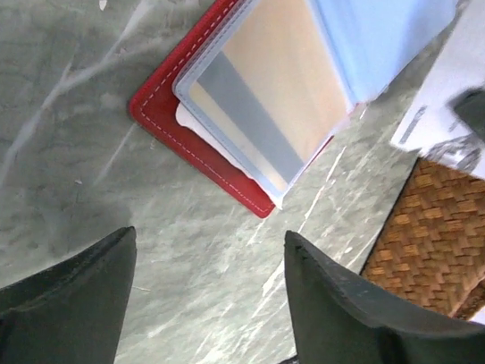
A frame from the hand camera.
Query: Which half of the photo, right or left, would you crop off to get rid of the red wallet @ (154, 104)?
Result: left
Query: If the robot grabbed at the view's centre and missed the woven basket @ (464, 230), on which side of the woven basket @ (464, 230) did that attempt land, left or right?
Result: left
